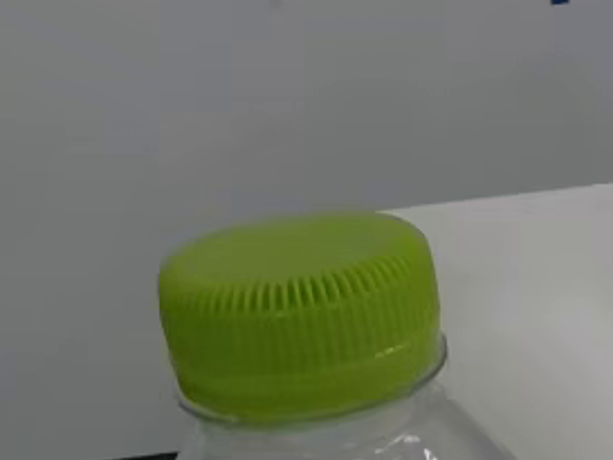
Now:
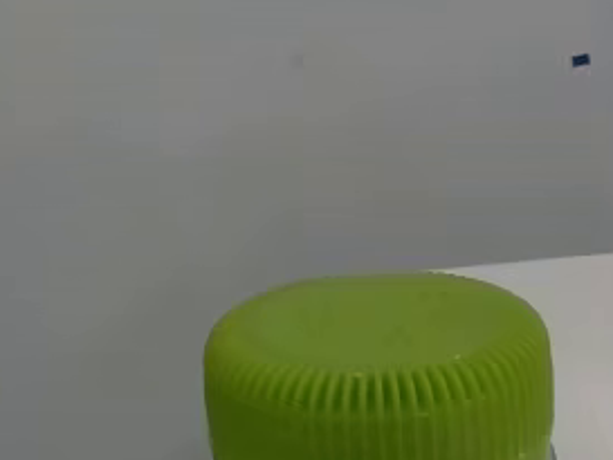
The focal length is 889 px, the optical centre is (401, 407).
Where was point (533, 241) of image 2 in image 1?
[515, 187]
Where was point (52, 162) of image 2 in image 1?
[22, 116]
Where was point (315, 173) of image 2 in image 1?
[292, 122]
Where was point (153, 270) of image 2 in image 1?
[130, 225]
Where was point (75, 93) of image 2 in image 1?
[42, 42]
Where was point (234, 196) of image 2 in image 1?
[210, 147]
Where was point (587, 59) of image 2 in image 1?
out of view
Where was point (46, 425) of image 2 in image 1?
[27, 386]
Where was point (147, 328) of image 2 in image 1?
[126, 285]
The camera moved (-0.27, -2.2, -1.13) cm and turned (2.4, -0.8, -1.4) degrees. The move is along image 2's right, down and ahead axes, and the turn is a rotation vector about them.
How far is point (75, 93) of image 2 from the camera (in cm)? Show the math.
In image 1: (42, 42)
Lens distortion: small
Corrected for the turn = (42, 42) rotated by (-2.4, 0.8, 1.4) degrees = (70, 78)
Shift in y = 78 - 93 = -15 px
Pixels from centre = 78 - 407 = -329 px
Depth = (focal length · move down - pixels from centre · move ahead) / shift = (889 · (-2.2) - (-329) · (-1.13)) / (-15) = (-1955.8 - 371.77) / (-15) = -2327.57 / (-15) = 155.2 cm
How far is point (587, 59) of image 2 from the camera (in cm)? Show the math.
In image 1: out of view, so can't triangulate
Depth by eye ≈ 154.8 cm
